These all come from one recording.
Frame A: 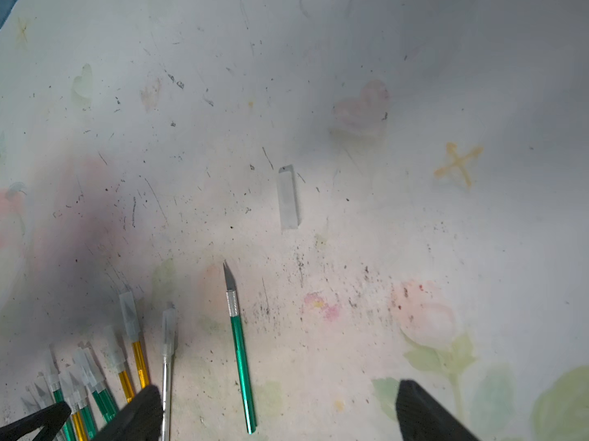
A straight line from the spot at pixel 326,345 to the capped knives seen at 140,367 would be 20.2 cm long.
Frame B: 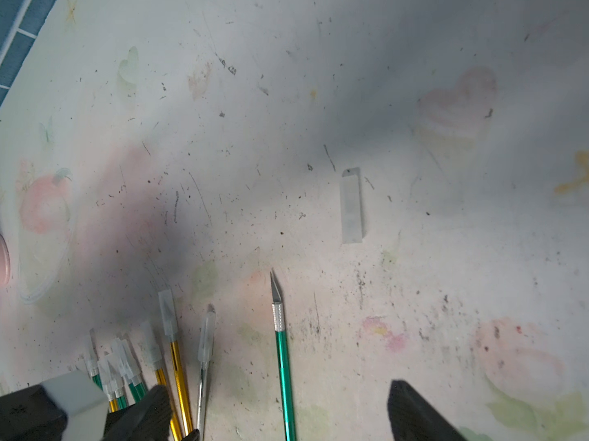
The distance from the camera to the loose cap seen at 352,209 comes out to 18.4 cm.
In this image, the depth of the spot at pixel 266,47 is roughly 21.4 cm.
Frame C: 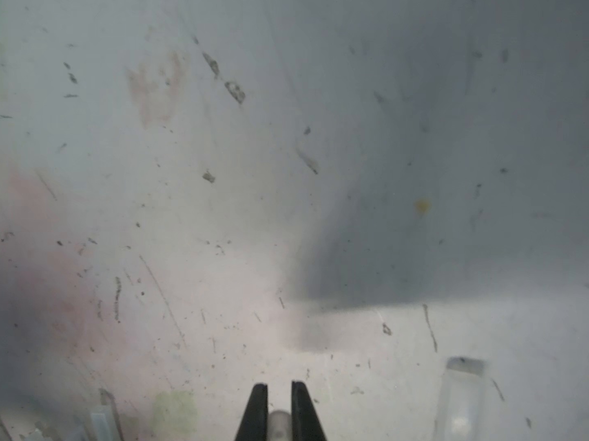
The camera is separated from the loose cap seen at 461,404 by 11.0 cm.
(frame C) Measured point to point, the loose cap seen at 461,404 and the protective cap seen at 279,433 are 7.9 cm apart.
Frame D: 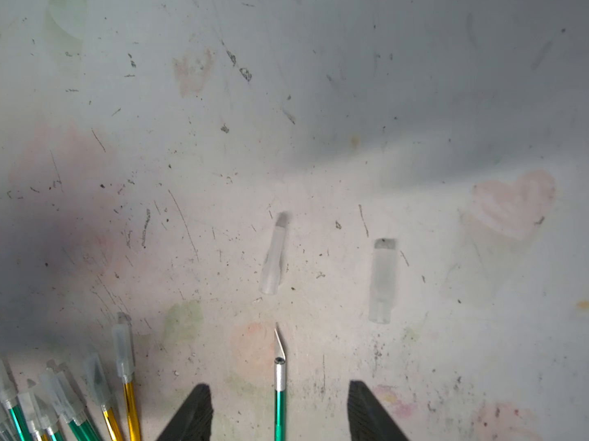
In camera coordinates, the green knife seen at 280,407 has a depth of 19.6 cm.
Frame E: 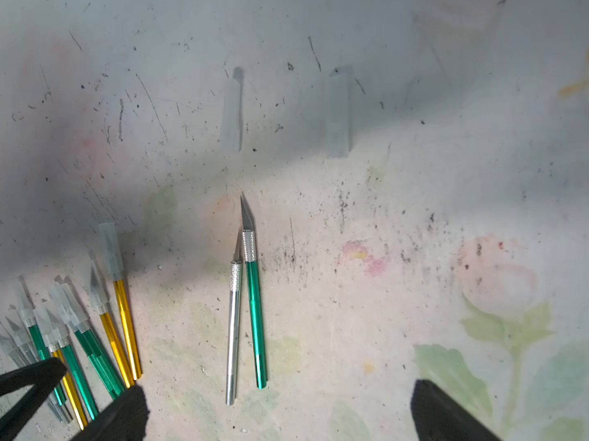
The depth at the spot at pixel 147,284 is 23.3 cm.
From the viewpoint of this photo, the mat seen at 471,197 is 15.6 cm away.
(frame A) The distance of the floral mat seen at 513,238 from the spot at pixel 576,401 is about 9.1 cm.
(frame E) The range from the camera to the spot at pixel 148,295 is 23.5 cm.
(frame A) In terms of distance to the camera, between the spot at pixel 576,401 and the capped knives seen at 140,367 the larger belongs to the capped knives seen at 140,367.
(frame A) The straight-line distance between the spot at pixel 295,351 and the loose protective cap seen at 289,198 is 11.4 cm.
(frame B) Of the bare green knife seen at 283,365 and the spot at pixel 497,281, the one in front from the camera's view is the spot at pixel 497,281.
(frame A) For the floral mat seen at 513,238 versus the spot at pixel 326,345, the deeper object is the spot at pixel 326,345.
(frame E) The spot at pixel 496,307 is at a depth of 16.0 cm.
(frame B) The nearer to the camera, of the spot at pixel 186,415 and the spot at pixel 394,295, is the spot at pixel 394,295.
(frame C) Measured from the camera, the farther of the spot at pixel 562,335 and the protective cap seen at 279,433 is the spot at pixel 562,335.
